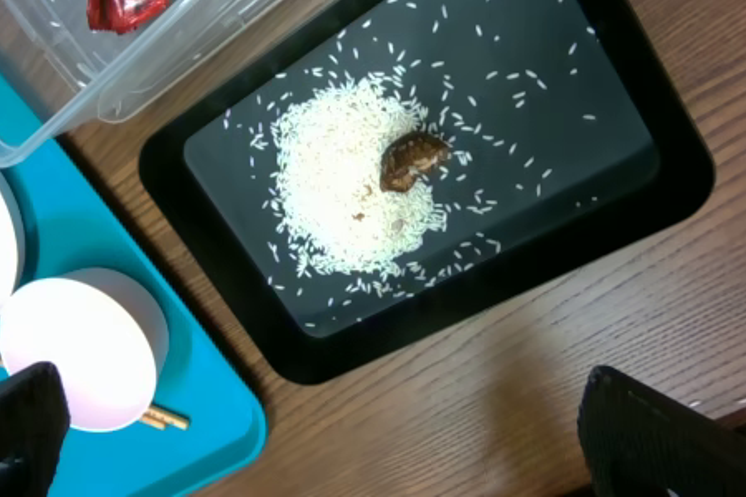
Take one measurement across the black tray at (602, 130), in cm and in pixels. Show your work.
Physical span ≈ 27.6 cm
Edge pixels: (201, 262), (640, 28)
Span in pixels = sqrt((640 - 201)^2 + (262 - 28)^2) = 497 px
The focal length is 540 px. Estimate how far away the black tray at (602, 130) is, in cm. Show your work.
Depth = focal length * physical span / span in pixels = 540 * 27.6 / 497 = 30.0 cm
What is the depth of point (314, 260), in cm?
35.9
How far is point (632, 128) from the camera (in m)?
0.294
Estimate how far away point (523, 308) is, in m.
0.340
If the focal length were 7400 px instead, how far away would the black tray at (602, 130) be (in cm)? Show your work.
Depth = focal length * physical span / span in pixels = 7400 * 27.6 / 497 = 410.9 cm
